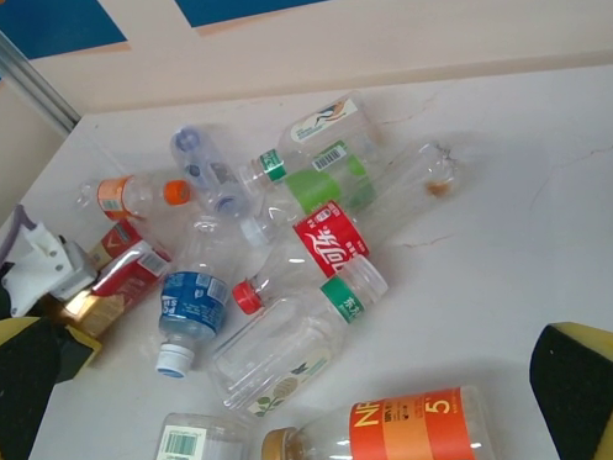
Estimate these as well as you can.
From which side should air be blown at the blue-labelled bottle at column 195, row 296 to move it toward the photo's middle, left or right?
Left.
Looking through the wrist camera, on which side of the gripper would you find the blue-labelled bottle at column 195, row 296: right or left?
Left.
